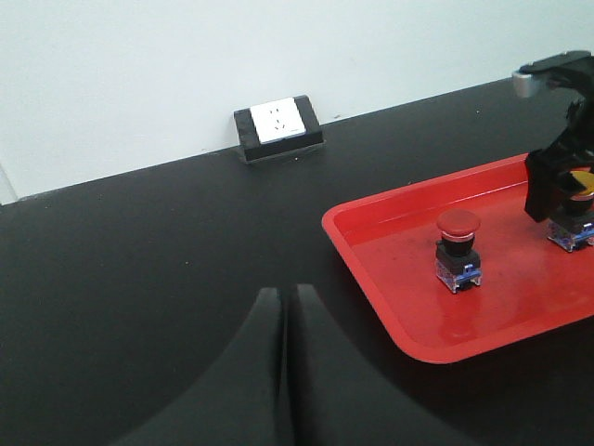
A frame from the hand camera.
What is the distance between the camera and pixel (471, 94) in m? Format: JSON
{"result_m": 0.923}
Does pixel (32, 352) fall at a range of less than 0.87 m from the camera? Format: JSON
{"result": true}
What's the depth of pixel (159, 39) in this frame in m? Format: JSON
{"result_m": 0.785}
